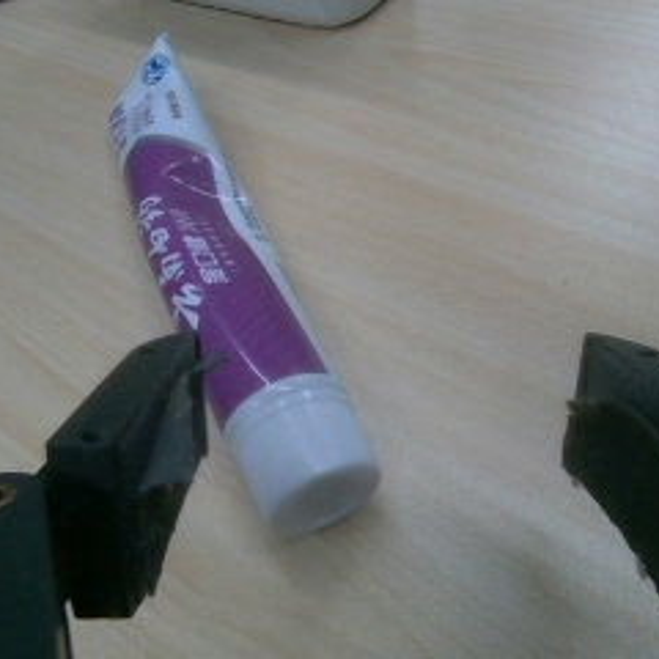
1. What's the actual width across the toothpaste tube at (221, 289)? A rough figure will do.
About 0.03 metres.
